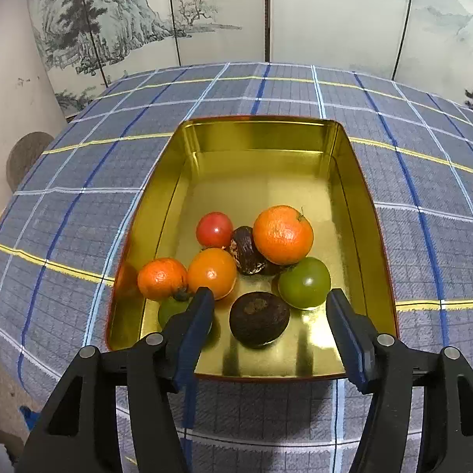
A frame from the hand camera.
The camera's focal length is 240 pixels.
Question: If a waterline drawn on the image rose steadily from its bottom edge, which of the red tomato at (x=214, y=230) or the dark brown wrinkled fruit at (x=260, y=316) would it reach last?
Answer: The red tomato

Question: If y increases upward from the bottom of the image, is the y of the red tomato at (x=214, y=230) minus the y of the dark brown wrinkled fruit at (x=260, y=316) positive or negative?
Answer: Positive

